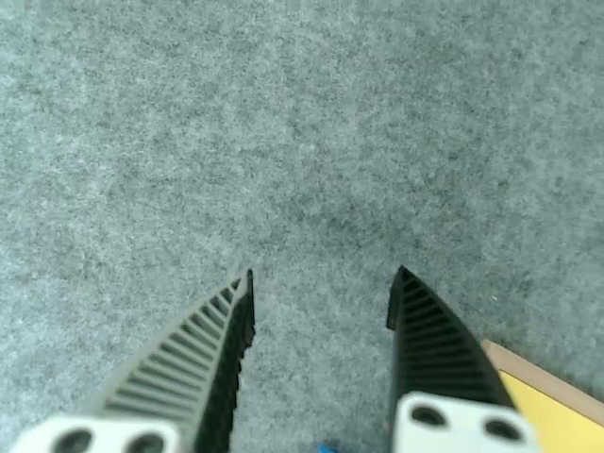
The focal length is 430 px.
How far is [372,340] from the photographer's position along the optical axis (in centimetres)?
19.4

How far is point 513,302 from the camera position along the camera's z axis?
0.199 meters

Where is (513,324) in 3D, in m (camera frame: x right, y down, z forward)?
(0.102, 0.048, 0.199)

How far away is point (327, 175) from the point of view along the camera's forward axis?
19.1cm

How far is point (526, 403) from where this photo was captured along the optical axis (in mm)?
189

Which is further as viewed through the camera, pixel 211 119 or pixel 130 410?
pixel 211 119

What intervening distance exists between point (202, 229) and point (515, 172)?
146mm

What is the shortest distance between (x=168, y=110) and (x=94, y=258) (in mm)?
70

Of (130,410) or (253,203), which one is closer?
(130,410)

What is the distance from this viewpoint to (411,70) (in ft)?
0.643

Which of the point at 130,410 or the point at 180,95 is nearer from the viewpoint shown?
the point at 130,410

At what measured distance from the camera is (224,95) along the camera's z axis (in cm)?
18.8

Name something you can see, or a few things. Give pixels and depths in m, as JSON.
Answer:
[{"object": "tray", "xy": [528, 368], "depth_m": 0.191}]

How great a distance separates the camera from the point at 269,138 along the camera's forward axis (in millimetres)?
189

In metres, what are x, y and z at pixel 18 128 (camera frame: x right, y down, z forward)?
(-0.115, -0.039, 0.181)

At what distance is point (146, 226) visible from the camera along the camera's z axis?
0.603 feet

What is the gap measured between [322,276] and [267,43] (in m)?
0.106

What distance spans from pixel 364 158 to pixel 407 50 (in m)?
0.053
